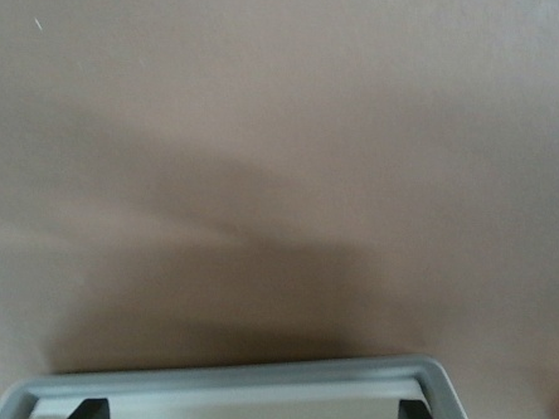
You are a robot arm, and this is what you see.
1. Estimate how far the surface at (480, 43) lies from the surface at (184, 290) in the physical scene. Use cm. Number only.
20.8
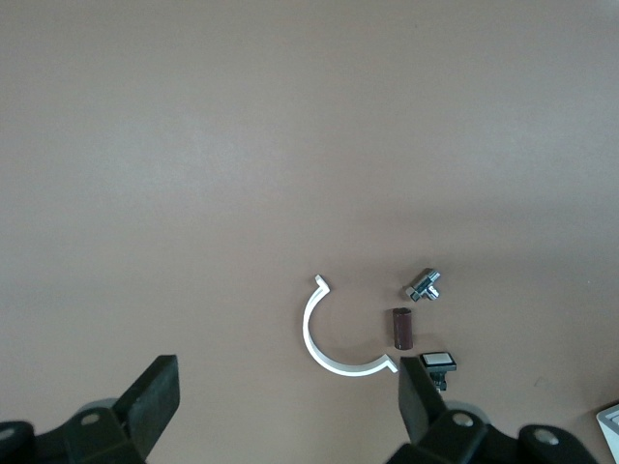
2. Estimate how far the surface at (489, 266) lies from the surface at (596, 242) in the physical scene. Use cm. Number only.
17.2
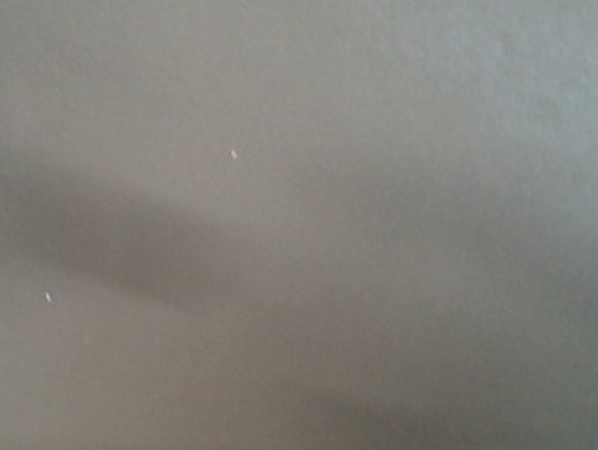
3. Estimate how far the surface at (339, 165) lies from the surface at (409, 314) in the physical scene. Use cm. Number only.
6.8
